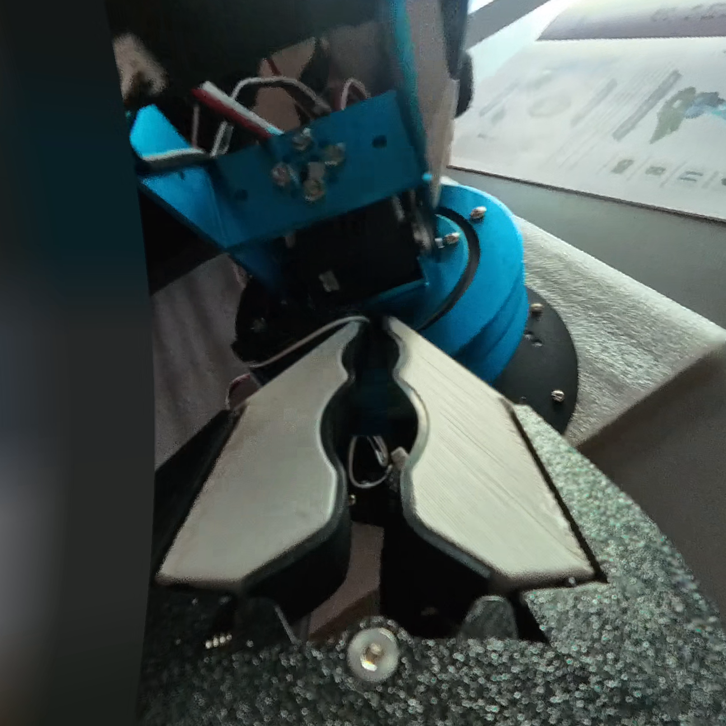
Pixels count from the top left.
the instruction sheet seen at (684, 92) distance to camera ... 0.322 m
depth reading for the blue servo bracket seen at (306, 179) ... 0.114 m
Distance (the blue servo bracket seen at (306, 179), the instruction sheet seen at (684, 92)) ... 0.357 m
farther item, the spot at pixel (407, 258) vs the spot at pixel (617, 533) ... the spot at pixel (407, 258)
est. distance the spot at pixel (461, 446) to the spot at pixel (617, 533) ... 0.028 m
